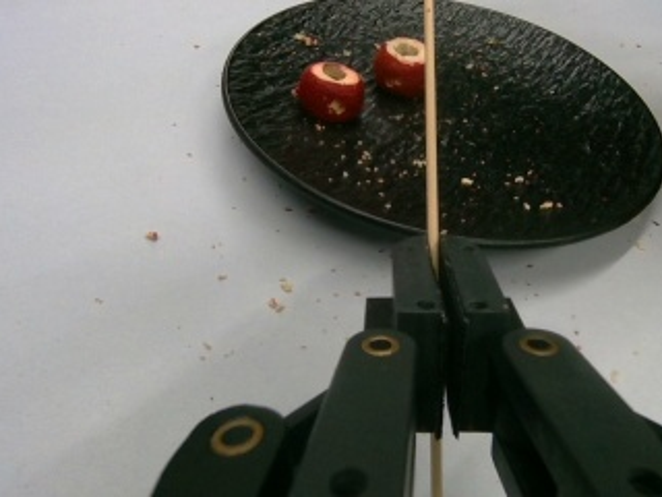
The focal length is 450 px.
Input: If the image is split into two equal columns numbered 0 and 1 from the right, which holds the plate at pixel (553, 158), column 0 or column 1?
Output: Column 0
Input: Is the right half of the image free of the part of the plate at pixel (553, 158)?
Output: No
